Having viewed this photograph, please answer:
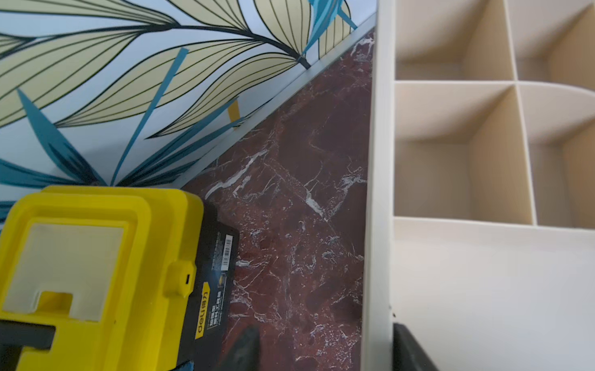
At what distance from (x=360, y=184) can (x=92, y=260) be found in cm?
30.4

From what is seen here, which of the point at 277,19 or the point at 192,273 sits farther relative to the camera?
the point at 277,19

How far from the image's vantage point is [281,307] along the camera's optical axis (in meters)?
0.368

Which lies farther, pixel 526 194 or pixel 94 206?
pixel 94 206

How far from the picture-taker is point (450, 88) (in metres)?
0.124

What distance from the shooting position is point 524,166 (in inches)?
4.37

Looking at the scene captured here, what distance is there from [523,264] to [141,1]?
14.53 inches

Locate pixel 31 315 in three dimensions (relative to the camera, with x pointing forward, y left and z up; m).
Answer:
(0.241, 0.212, -0.098)

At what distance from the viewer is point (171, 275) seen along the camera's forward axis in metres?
0.251

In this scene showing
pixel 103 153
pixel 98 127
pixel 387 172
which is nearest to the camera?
pixel 387 172

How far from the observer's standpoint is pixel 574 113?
0.400ft

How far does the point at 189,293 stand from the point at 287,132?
26.0cm

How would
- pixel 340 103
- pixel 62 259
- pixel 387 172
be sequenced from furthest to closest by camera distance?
1. pixel 340 103
2. pixel 62 259
3. pixel 387 172

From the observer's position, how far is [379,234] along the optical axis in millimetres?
97

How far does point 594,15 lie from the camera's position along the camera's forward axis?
0.406ft

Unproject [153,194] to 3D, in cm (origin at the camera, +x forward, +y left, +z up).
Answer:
(26.6, 13.1, -0.7)

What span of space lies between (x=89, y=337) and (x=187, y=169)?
281 millimetres

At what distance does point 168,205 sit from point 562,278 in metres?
0.281

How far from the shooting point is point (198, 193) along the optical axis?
17.44 inches

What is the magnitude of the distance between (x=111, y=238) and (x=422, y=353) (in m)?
0.254

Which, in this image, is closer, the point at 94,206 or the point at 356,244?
the point at 94,206

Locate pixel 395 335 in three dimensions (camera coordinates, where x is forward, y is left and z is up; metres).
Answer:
(0.086, -0.032, -0.046)

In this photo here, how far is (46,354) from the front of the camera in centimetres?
22.8
